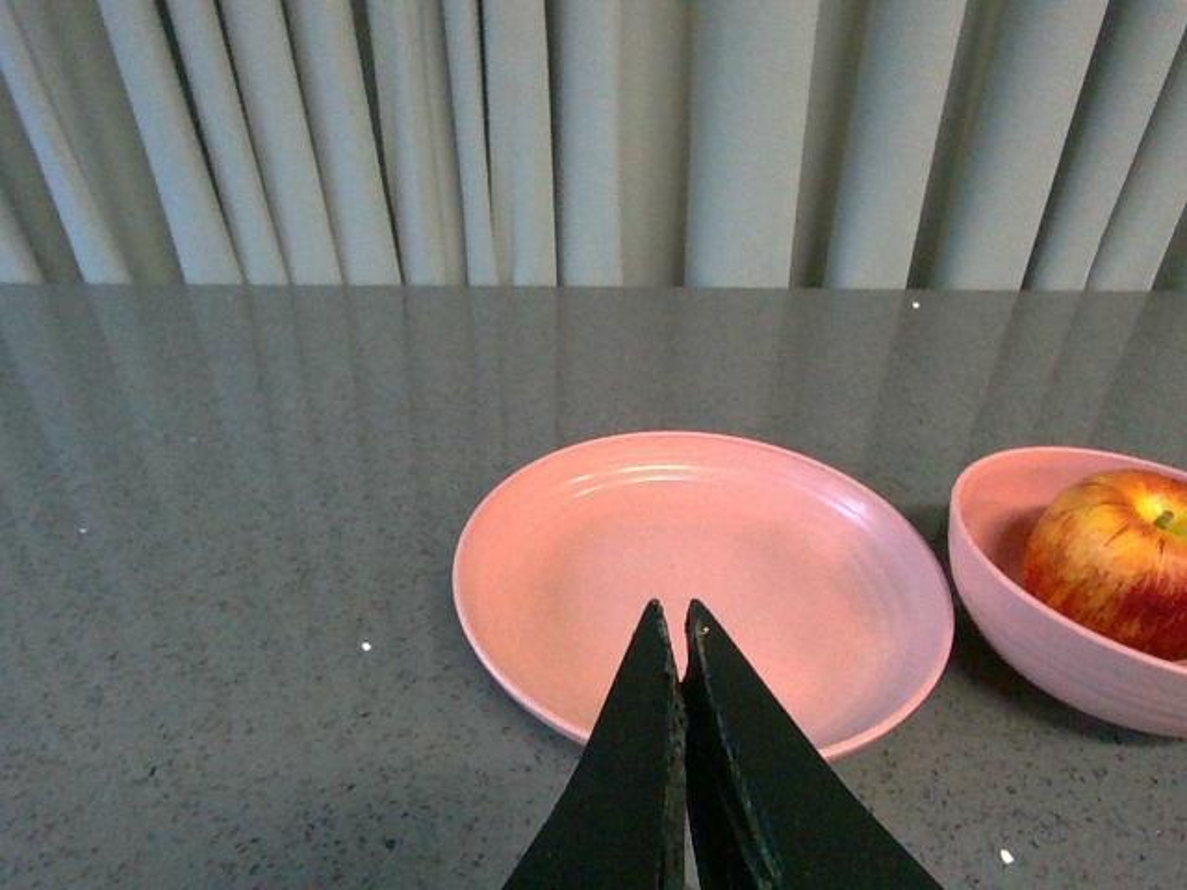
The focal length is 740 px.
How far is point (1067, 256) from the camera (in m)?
0.66
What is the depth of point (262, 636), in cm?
29.7
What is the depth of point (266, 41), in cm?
54.6
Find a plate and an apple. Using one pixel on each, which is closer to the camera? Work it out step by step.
Plate: pixel (740, 547), depth ≈ 34.0 cm
Apple: pixel (1113, 557), depth ≈ 25.7 cm
Comparison: 25.7 < 34.0
Closer: apple
